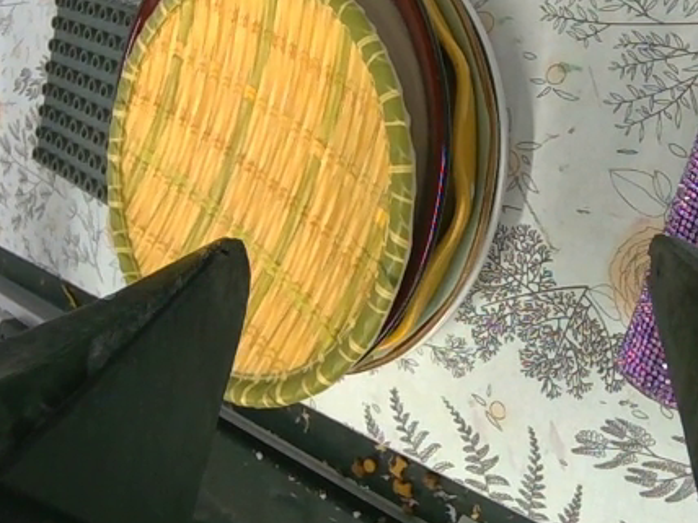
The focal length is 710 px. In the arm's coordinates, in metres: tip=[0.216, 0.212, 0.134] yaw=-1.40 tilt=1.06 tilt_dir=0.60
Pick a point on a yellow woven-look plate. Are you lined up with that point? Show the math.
Yellow woven-look plate: pixel (258, 144)
Where the gripper would land if lowered straight down: (662, 230)
Gap right in the picture ≈ -0.145 m
Gap up in the picture ≈ 0.034 m
Picture right, in the arm's axes = (cos(yaw), sin(yaw)) = (cos(-1.40), sin(-1.40)) = (0.170, -0.985)
Picture up, in the arm's axes = (-sin(yaw), cos(yaw)) = (0.985, 0.170)
Move = gap right * picture right + gap up * picture up = -0.145 * (0.170, -0.985) + 0.034 * (0.985, 0.170) = (0.009, 0.149) m
New position = tip + move = (0.216, 0.212) + (0.009, 0.149) = (0.225, 0.361) m
Length of the move = sqrt(0.009^2 + 0.149^2) = 0.149 m
Lined up (within 0.02 m)? 0.149 >= 0.02, so no
